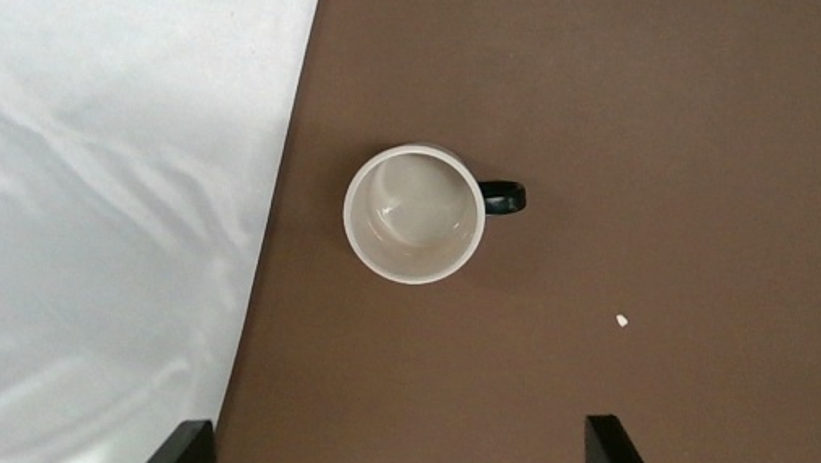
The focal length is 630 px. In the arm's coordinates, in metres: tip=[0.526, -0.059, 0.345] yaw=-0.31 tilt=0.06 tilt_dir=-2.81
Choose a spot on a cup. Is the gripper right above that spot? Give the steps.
Cup: pixel (416, 210)
Going straight down, the gripper lands at: (445, 207)
Error right in the image ~ -0.023 m
Error up in the image ~ -0.002 m
Image right, in the arm's axes = (cos(yaw), sin(yaw)) = (cos(-0.31), sin(-0.31)) = (0.952, -0.305)
Image up, in the arm's axes = (-sin(yaw), cos(yaw)) = (0.305, 0.952)
Move = error right * image right + error up * image up = -0.023 * (0.952, -0.305) + (-0.002) * (0.305, 0.952) = (-0.023, 0.005) m
Target = tip + move = (0.526, -0.059) + (-0.023, 0.005) = (0.503, -0.054) m
Length of the move = sqrt((-0.023)**2 + 0.005**2) = 0.024 m
Lined up (within 0.02 m)? 0.024 >= 0.02, so no
